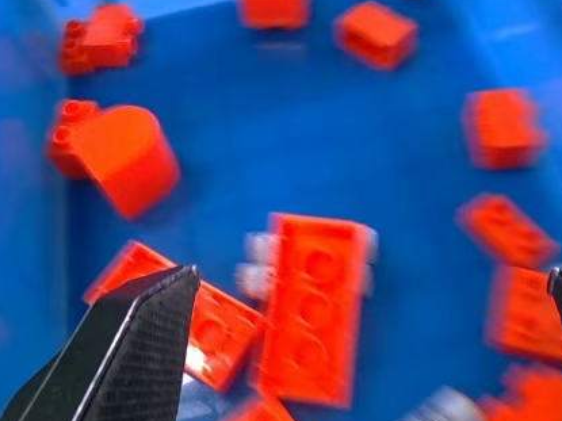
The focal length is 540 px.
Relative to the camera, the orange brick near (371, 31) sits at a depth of 25.1 cm.
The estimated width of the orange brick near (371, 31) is 3.8 cm.
